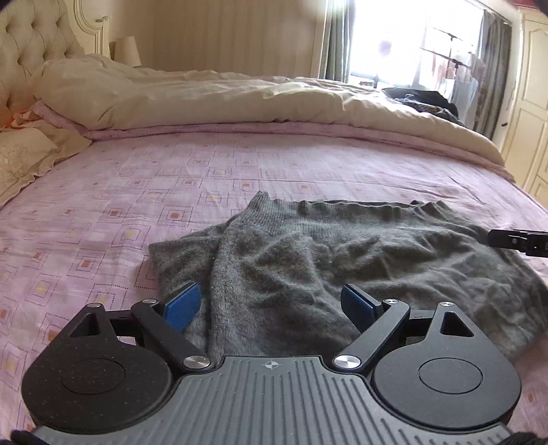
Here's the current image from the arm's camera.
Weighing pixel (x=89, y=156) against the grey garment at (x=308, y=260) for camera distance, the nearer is the grey garment at (x=308, y=260).
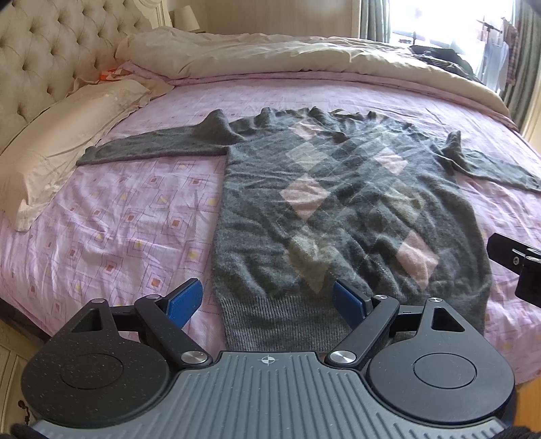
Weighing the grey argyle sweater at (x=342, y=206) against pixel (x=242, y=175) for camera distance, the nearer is the grey argyle sweater at (x=342, y=206).
